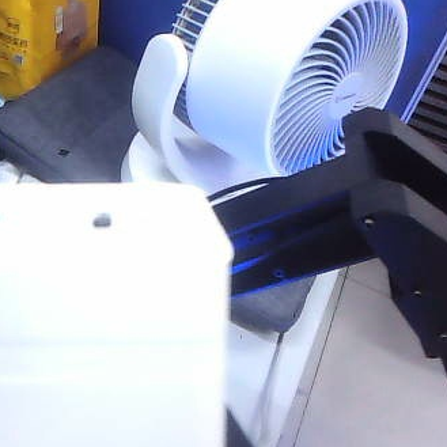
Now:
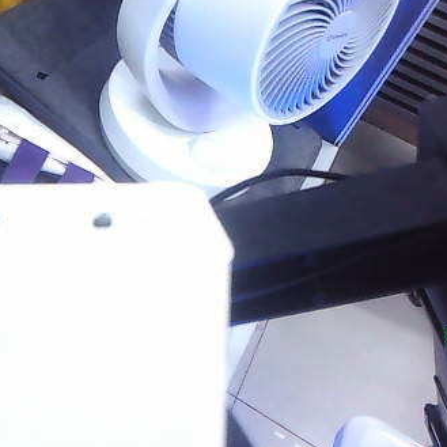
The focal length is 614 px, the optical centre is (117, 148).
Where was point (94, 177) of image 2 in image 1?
hidden
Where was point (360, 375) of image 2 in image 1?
[415, 436]
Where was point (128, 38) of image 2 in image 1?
[143, 112]
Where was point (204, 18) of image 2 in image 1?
[214, 89]
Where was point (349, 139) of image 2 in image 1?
hidden
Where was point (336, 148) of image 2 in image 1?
hidden
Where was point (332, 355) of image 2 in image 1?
[383, 416]
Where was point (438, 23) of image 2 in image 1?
out of view
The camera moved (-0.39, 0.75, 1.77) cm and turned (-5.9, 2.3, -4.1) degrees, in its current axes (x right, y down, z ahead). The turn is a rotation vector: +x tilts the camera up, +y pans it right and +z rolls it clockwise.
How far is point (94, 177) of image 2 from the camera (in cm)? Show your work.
Same point in image 1: hidden, so can't triangulate
Depth by eye: about 67.1 cm
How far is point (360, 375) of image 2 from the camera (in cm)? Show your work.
Same point in image 1: (415, 436)
Lens distortion: small
Without the rotation = (415, 436) rotated by (5.9, -2.3, 4.1) degrees = (356, 376)
Shift in x = 356 - 360 = -4 px, too small to triangulate
Depth by eye: about 155.6 cm
